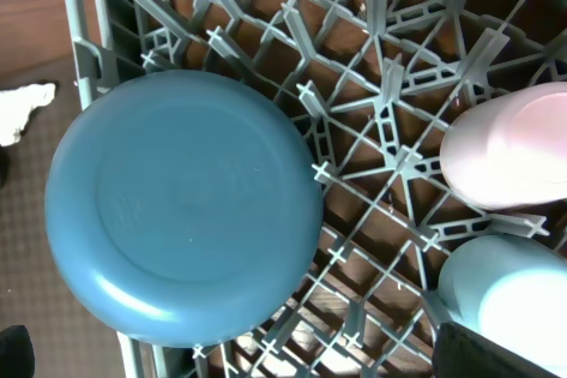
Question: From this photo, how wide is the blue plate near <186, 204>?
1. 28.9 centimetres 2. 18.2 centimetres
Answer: 2. 18.2 centimetres

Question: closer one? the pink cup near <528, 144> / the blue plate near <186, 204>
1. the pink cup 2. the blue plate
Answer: 1. the pink cup

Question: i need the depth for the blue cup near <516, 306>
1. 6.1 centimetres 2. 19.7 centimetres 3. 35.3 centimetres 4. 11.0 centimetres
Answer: 2. 19.7 centimetres

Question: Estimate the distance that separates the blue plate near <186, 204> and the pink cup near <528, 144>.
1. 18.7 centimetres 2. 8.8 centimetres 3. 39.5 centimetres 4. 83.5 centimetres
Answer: 1. 18.7 centimetres

